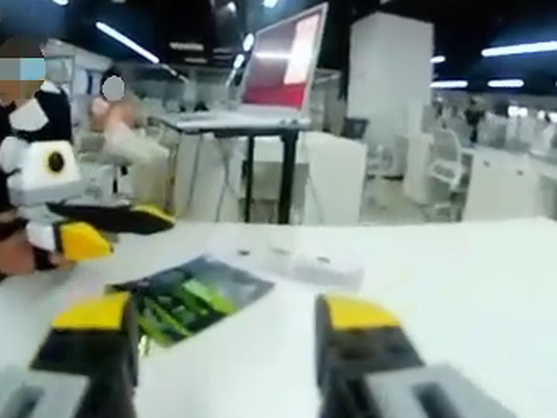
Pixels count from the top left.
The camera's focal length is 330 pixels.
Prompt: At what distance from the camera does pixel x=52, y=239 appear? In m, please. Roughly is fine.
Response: It's roughly 0.23 meters from the lens.

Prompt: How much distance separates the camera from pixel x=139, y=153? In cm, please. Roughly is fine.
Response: It's roughly 227 centimeters from the lens.

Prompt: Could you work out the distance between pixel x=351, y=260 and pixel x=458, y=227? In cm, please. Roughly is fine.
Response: 34 centimeters

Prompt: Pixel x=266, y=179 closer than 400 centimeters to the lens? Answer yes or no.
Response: yes

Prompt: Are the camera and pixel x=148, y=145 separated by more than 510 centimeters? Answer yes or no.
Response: no

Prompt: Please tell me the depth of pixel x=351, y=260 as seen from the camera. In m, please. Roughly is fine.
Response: Roughly 0.48 meters from the viewpoint.

